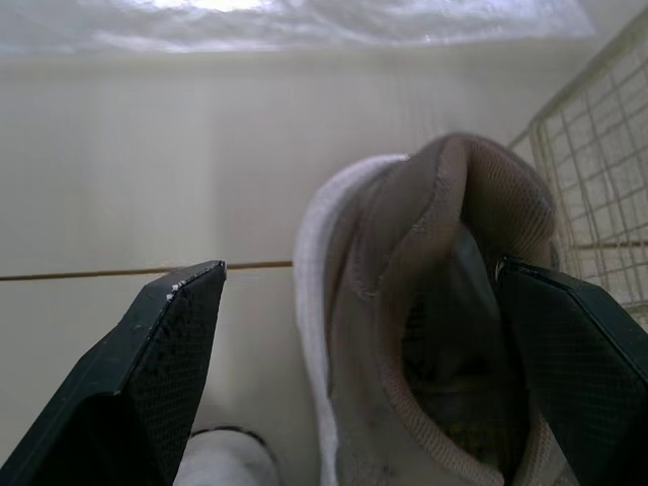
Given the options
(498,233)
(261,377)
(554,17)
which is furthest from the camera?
(554,17)

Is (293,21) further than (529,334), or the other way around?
(293,21)

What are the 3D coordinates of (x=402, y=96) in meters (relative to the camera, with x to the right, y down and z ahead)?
(0.040, -0.078, 0.205)

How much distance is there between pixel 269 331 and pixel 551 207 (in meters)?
0.116

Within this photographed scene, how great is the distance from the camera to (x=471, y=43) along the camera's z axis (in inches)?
8.53

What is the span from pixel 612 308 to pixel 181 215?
0.160 m

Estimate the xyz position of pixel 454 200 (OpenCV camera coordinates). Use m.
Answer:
(0.027, -0.010, 0.085)

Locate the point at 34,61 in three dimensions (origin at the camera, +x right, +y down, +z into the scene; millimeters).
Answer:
(-140, -90, 189)

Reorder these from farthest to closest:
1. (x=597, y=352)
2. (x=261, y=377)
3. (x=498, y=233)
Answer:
(x=261, y=377)
(x=498, y=233)
(x=597, y=352)

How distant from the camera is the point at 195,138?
0.188m

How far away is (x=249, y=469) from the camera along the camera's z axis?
151 millimetres

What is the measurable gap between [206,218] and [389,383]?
121mm

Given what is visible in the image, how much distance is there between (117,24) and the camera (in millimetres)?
195

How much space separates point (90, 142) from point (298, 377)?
14.3 centimetres

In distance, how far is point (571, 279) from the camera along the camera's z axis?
0.079m

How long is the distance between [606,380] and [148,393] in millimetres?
72

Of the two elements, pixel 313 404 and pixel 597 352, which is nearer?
pixel 597 352

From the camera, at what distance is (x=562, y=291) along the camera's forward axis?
2.89 inches

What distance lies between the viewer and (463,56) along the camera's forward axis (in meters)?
0.214

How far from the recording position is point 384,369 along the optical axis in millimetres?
88

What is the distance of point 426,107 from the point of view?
0.205 meters

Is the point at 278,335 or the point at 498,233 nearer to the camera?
the point at 498,233

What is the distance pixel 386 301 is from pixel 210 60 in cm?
16.7
